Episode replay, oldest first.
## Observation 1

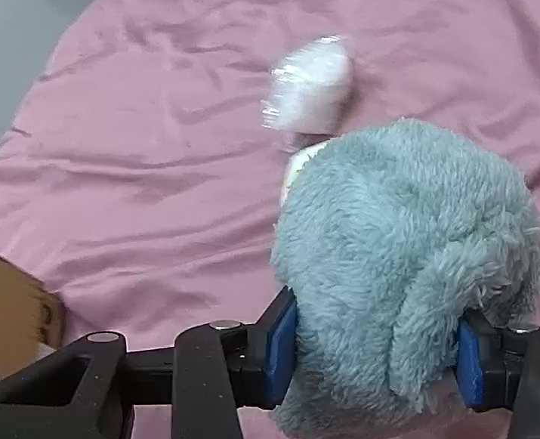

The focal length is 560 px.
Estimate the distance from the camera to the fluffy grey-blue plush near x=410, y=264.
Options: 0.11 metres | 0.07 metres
0.11 metres
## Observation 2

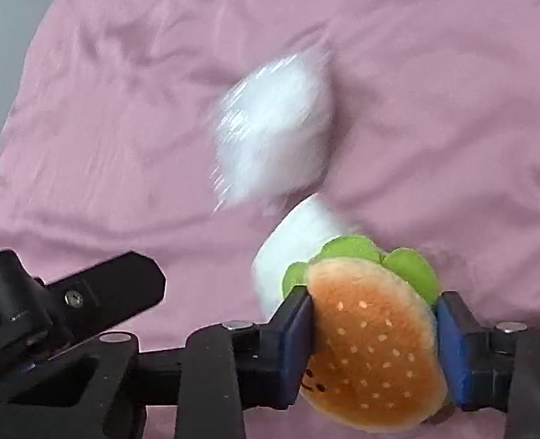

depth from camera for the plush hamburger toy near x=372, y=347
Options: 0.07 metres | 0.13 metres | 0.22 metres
0.13 metres
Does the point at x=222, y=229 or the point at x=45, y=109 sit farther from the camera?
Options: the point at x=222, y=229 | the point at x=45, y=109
the point at x=45, y=109
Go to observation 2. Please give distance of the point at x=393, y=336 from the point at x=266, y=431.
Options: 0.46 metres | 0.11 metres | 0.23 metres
0.11 metres
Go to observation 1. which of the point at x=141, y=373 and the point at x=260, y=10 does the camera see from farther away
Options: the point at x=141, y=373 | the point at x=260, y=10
the point at x=260, y=10
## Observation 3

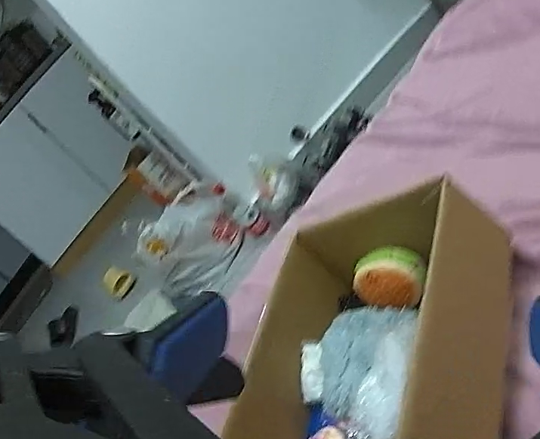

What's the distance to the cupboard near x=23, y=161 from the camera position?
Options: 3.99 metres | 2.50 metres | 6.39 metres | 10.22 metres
2.50 metres
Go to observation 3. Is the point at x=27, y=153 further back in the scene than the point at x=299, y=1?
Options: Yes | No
Yes
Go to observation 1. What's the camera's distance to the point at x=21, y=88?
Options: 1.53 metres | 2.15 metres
1.53 metres
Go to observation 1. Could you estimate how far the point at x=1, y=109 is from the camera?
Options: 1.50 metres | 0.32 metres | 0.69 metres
1.50 metres
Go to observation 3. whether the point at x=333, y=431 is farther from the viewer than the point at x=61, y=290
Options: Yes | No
No
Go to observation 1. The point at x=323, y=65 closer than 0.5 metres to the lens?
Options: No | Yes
Yes
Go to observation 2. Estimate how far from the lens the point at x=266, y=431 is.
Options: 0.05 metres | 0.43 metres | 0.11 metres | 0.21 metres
0.21 metres
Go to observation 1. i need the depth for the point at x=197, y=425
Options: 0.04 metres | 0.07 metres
0.07 metres
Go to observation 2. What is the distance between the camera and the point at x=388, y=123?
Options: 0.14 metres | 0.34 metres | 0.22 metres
0.22 metres
